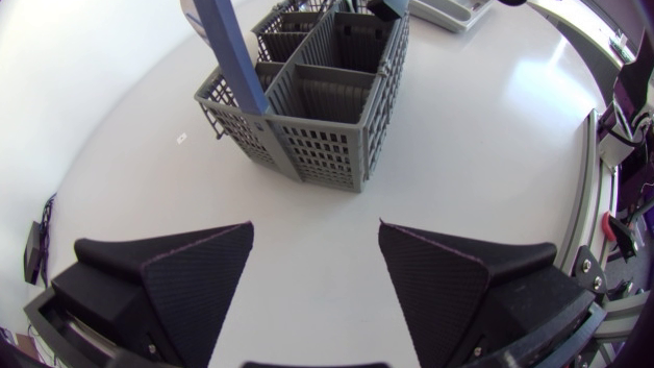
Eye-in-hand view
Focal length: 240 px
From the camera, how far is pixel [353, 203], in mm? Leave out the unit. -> 238
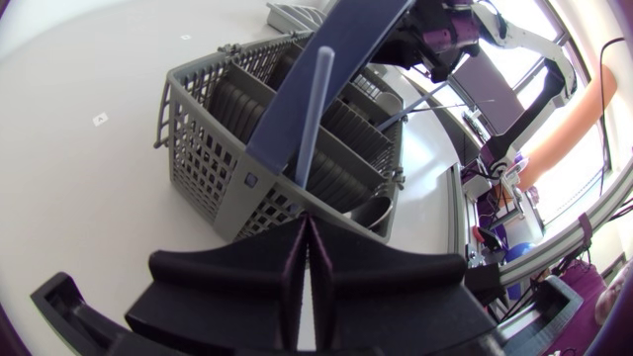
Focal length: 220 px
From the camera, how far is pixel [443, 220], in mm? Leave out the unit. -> 380
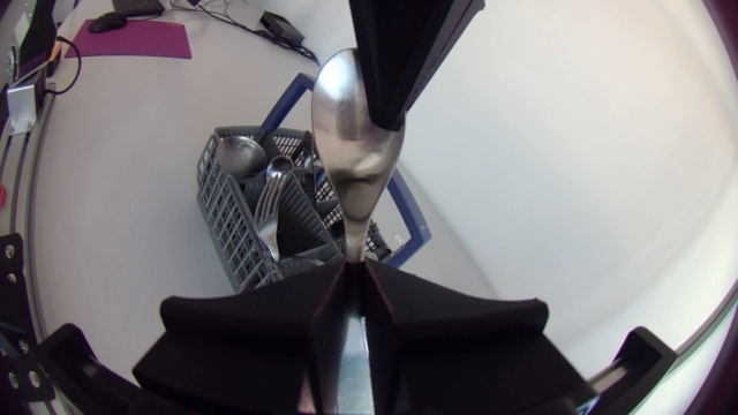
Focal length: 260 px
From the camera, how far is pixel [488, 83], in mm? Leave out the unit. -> 636
